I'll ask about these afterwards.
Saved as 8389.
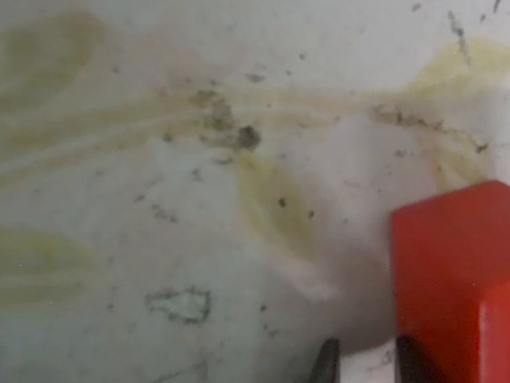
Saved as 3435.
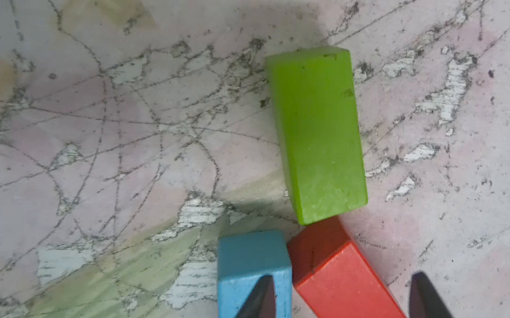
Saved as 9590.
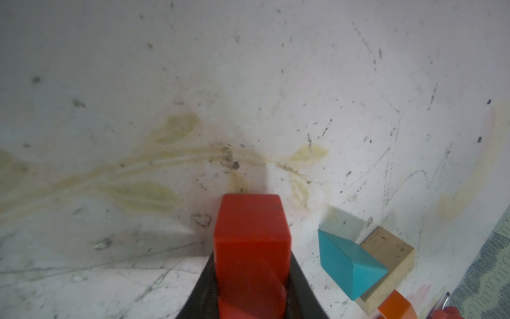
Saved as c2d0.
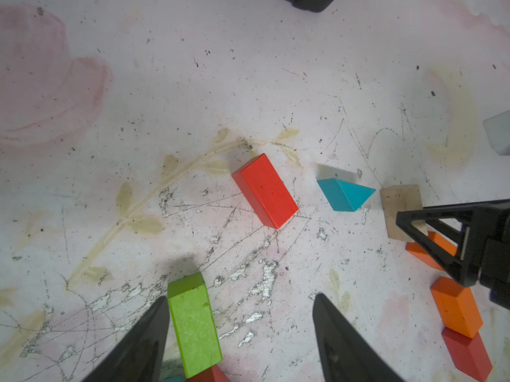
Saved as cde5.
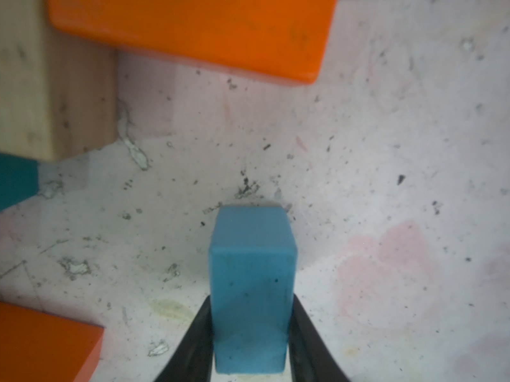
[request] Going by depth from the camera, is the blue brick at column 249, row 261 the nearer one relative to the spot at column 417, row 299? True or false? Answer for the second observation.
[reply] False
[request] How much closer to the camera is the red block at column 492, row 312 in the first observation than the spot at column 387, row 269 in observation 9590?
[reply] 7.6 cm
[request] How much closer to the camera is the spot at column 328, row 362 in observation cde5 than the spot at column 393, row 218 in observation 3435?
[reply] 12.3 cm
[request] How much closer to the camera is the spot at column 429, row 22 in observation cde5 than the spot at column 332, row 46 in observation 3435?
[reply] 8.5 cm
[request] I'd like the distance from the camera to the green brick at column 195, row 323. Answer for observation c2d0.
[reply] 16.6 cm
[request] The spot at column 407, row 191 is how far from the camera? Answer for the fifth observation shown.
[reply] 9.3 cm
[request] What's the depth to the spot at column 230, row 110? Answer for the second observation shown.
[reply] 16.2 cm
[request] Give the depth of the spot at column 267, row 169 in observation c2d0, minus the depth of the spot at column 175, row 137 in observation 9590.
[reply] 11.8 cm
